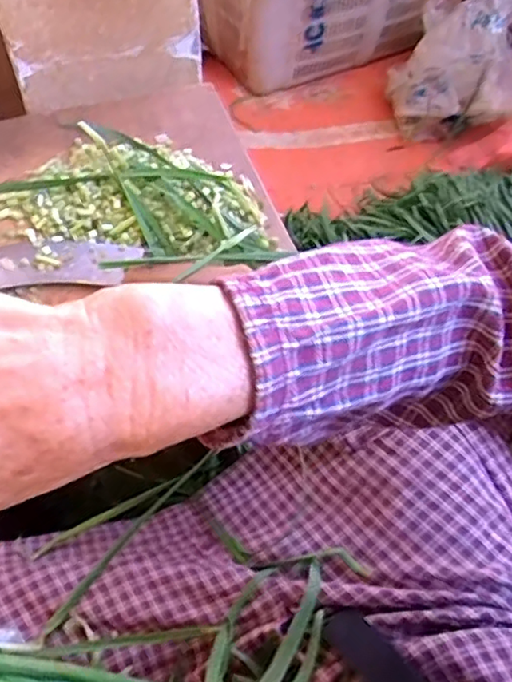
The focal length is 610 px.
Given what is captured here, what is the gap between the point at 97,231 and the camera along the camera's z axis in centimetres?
60.6

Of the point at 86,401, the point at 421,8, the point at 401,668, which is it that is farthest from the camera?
the point at 421,8

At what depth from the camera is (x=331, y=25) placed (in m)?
1.378

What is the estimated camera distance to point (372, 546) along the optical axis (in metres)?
0.500

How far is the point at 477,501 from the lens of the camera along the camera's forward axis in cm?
49.1

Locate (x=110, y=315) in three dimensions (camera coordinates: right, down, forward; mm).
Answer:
(-46, -8, 190)

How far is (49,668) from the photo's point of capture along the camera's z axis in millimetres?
273

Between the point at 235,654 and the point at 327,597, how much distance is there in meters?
0.082

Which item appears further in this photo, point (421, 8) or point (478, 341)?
point (421, 8)

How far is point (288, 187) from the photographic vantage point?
1202 mm

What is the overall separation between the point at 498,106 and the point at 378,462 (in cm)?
96.3

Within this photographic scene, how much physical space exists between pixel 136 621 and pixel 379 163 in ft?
3.533

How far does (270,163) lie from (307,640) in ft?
3.011

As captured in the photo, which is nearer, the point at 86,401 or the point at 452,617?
the point at 86,401

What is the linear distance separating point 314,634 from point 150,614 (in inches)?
5.02

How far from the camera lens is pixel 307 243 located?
38.86 inches

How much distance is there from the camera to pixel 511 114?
1.254 m

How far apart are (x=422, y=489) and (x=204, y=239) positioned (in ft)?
0.979

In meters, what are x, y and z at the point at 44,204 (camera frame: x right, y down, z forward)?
(-0.226, -0.146, 0.629)

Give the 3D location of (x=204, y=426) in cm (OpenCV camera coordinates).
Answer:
(-1.7, 2.8, 19.9)

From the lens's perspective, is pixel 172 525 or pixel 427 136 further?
pixel 427 136

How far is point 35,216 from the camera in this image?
0.619 m

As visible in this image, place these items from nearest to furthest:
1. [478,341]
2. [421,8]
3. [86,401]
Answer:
[86,401] < [478,341] < [421,8]
